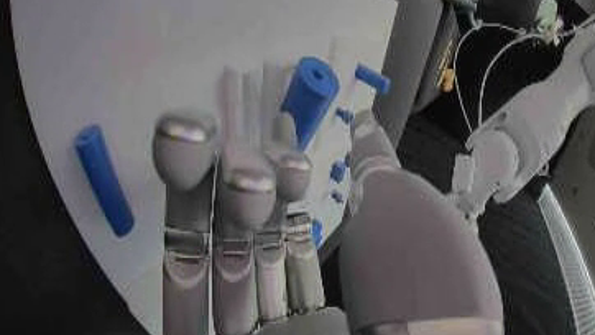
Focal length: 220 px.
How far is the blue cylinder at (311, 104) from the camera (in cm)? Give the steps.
Actual span: about 3.3 cm
Opposite edges: (286, 92), (327, 112)
Span in pixels = sqrt((327 - 286)^2 + (112 - 92)^2) = 46 px
Depth = focal length * actual span / span in pixels = 220 * 3.3 / 46 = 15.8 cm
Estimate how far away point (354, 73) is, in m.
0.253
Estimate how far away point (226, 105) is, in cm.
13.6
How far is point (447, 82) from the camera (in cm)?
171.2
